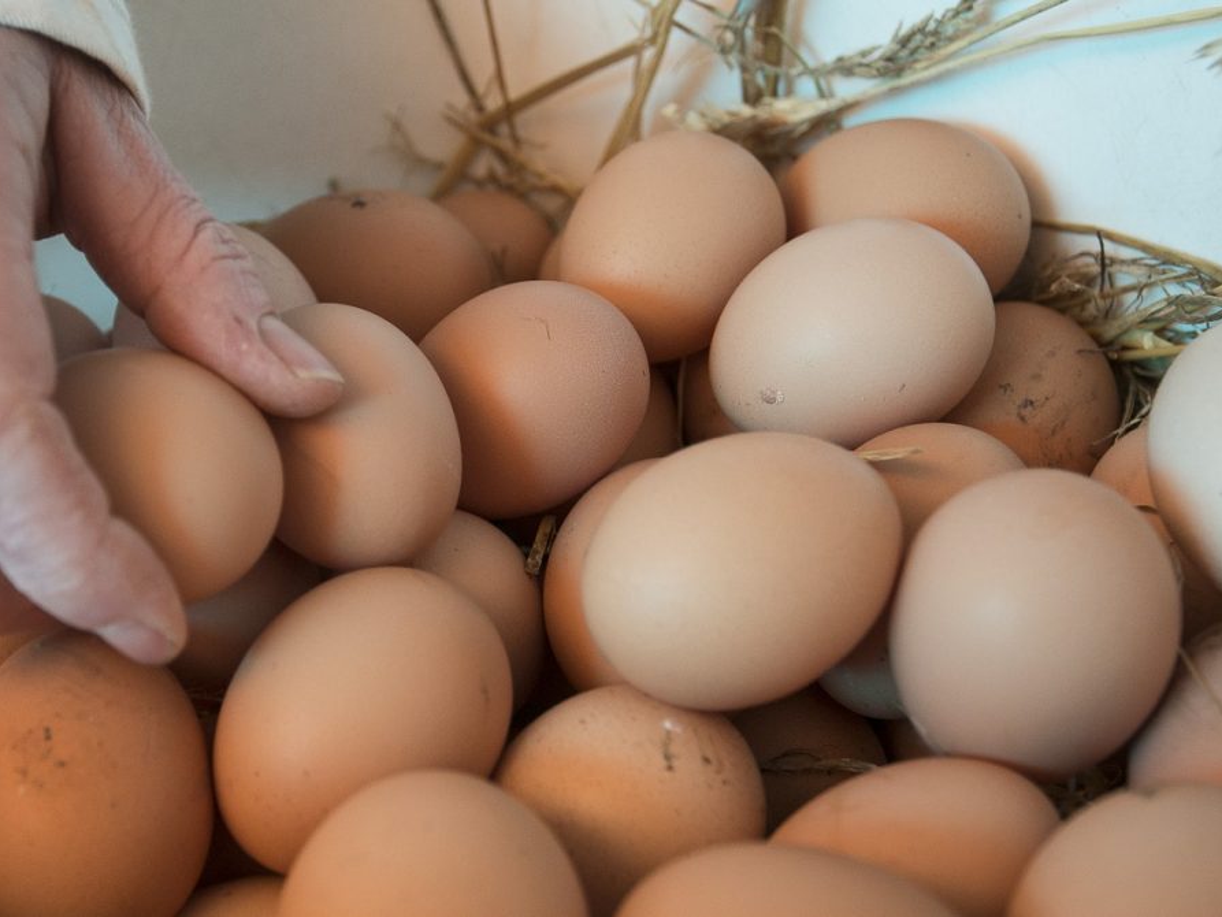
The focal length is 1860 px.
<question>The brown egg located at (739, 570): how wide?</question>
<answer>roughly 4.4 centimeters</answer>
